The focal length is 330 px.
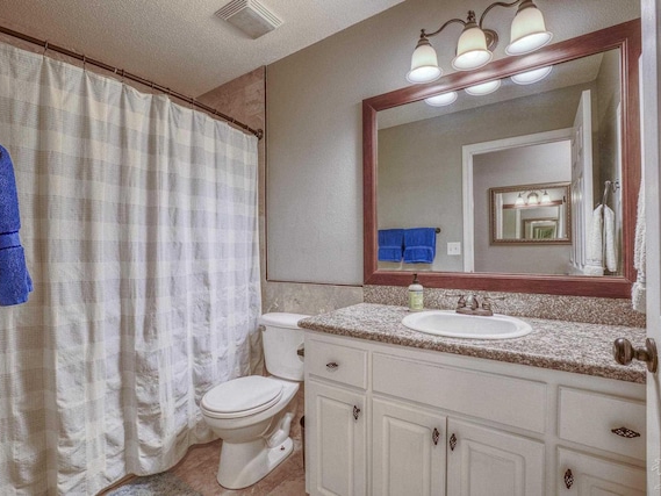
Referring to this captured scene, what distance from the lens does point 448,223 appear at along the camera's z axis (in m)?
1.60

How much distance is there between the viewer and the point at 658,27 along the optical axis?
57 centimetres

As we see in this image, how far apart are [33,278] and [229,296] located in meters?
0.91

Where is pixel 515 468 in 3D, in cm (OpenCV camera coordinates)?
(54, 64, 94)

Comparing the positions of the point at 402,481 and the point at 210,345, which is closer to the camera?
the point at 402,481

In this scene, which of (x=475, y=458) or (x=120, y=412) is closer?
(x=475, y=458)

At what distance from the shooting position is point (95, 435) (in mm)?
1497

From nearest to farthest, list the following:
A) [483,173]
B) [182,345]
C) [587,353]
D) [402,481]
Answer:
1. [587,353]
2. [402,481]
3. [483,173]
4. [182,345]

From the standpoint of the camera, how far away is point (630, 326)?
1.15 meters

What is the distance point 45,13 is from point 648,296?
2782 millimetres

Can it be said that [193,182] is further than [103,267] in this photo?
Yes

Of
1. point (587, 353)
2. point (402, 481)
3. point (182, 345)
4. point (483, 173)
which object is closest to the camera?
point (587, 353)

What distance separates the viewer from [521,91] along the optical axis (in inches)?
54.9

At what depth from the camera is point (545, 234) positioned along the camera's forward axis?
4.47 feet

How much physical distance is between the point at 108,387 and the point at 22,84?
1.30 metres

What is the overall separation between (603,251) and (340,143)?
1362 millimetres

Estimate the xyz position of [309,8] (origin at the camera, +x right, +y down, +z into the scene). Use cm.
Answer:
(-11, -127, 175)

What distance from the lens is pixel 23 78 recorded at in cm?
133

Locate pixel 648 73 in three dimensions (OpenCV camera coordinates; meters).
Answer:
(0.62, -0.34, 0.62)

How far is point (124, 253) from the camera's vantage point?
1611mm

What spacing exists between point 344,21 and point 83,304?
1.94 m

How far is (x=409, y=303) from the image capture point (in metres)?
1.56

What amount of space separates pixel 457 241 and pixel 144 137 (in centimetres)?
163
